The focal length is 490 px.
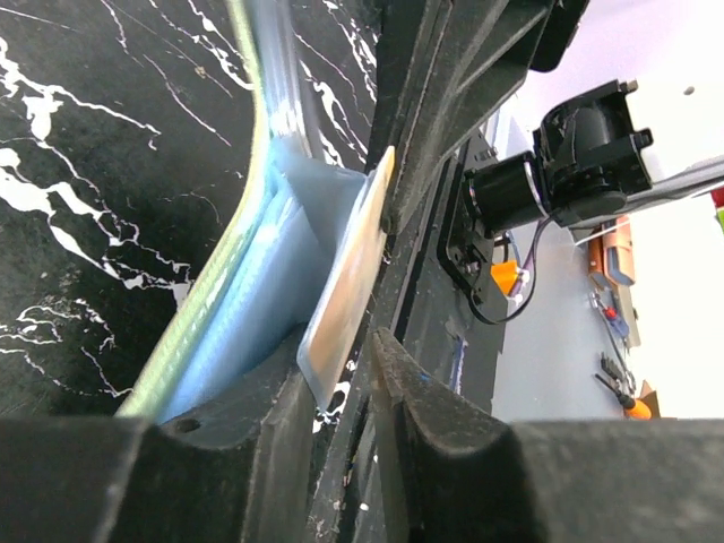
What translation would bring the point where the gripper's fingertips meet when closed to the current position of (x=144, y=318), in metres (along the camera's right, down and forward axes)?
(-0.078, -0.001, 0.037)

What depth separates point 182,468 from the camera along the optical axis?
1.72 inches

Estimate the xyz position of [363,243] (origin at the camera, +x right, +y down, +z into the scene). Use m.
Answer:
(0.000, -0.007, 0.118)

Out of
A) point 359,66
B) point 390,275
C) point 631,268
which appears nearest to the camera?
point 390,275

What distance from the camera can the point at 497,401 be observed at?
0.408 m

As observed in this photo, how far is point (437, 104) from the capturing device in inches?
4.73

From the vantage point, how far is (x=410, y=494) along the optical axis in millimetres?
72

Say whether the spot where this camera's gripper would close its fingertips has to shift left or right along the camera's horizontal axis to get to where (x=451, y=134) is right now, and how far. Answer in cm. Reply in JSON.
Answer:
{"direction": "right", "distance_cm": 3.3}

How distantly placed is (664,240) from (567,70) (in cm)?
253.5

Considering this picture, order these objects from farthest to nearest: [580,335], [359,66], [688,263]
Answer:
[688,263] > [580,335] > [359,66]

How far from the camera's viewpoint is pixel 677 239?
106.90 inches

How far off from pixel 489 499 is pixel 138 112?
0.215 meters

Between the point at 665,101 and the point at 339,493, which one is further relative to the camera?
the point at 665,101

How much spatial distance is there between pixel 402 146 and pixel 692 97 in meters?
0.316

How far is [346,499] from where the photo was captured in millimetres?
251

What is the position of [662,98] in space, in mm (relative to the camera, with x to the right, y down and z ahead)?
(212, -122, 348)

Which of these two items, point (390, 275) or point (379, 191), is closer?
point (379, 191)

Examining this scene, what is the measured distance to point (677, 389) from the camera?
2.298 metres

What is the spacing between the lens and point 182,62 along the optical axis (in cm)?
23.4

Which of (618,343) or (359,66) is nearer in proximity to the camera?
(359,66)

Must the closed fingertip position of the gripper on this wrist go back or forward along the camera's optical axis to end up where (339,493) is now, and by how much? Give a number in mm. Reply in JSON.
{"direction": "forward", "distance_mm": 98}

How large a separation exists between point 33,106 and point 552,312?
0.548m

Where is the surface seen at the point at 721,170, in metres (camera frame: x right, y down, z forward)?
(0.467, -0.132, 0.642)

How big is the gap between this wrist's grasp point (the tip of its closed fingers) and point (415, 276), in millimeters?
216

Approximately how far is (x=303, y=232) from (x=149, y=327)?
3.74 inches

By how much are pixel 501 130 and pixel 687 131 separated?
28.1cm

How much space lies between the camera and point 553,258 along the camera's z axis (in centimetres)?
63.8
